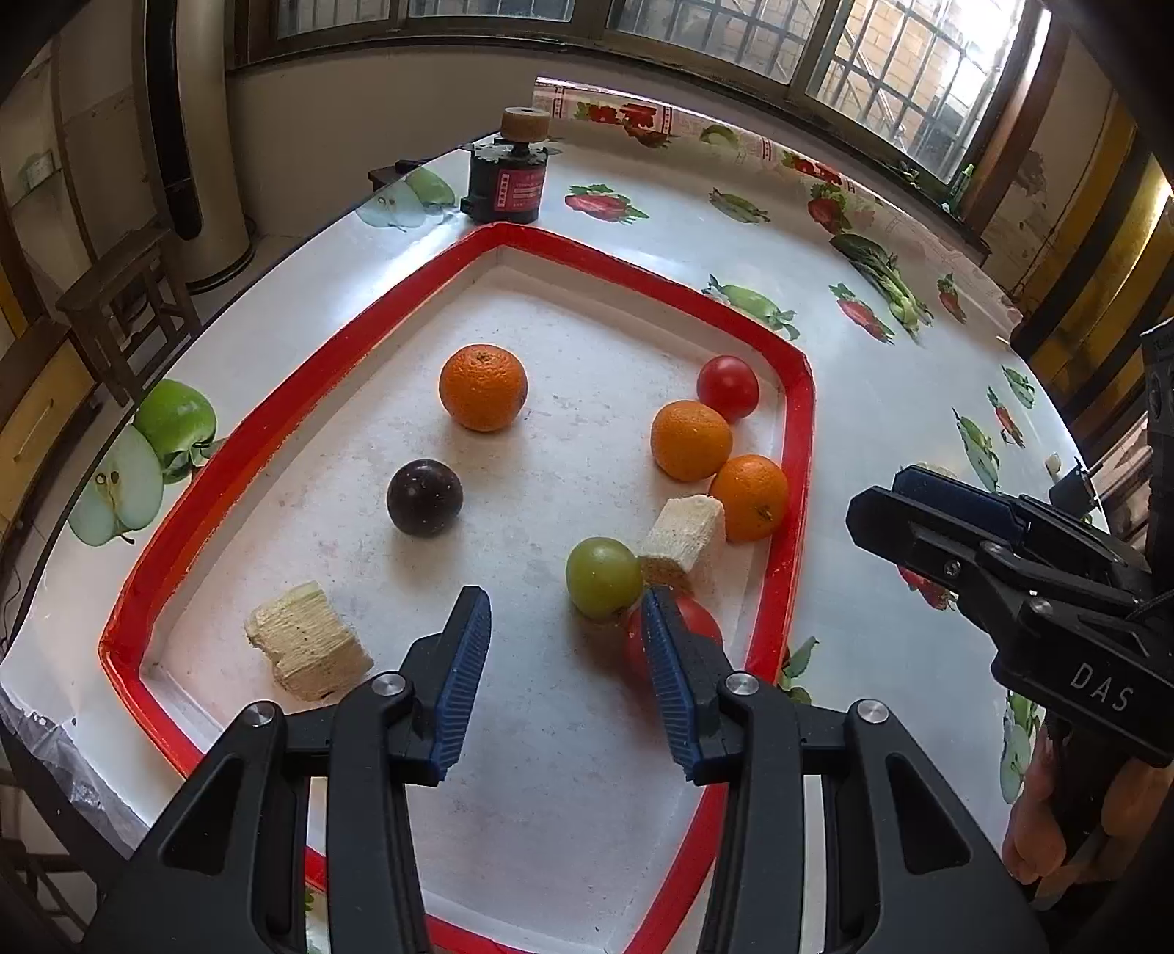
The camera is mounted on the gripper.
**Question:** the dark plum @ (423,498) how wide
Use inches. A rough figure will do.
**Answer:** 1in

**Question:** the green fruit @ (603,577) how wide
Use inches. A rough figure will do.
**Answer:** 1in

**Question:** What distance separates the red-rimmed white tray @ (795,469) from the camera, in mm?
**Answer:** 187mm

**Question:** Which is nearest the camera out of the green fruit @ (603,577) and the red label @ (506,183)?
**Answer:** The green fruit

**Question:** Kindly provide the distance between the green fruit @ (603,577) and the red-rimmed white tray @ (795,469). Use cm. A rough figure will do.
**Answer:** 11cm

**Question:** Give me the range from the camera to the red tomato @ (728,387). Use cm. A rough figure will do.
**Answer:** 20cm

